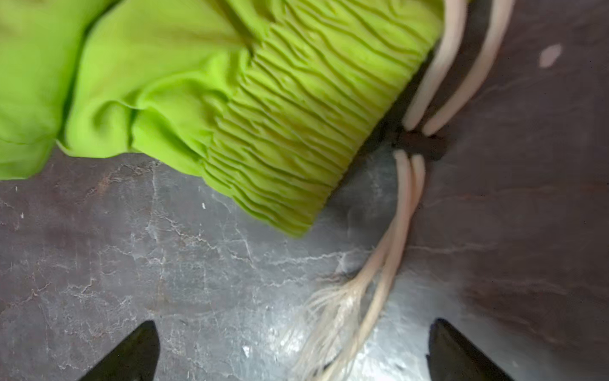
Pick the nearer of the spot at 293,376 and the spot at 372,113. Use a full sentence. From the camera's viewpoint, the closer of the spot at 293,376 and the spot at 372,113 is the spot at 372,113.
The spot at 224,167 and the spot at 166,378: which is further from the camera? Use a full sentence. Between the spot at 224,167 and the spot at 166,378, the more distant from the lens is the spot at 166,378.
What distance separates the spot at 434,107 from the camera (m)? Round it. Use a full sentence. The spot at 434,107 has a depth from the camera of 0.12m.
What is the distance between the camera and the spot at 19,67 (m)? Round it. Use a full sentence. The spot at 19,67 has a depth from the camera of 0.10m.
